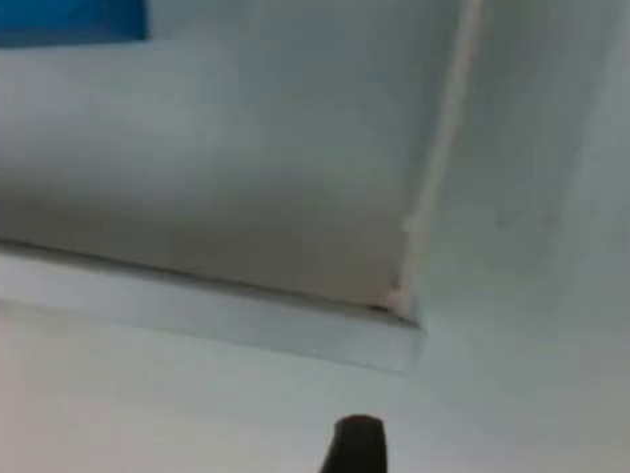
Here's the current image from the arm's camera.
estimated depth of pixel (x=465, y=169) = 26 cm
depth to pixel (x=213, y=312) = 23 cm
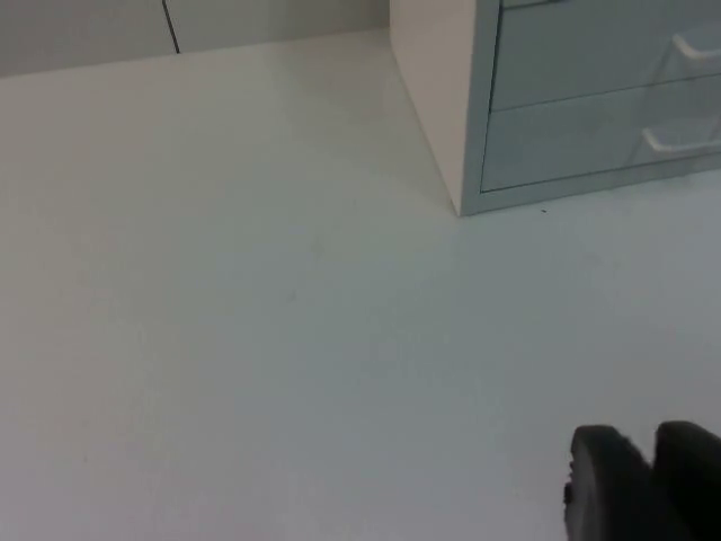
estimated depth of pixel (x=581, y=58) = 46 cm
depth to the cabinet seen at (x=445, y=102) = 53 cm
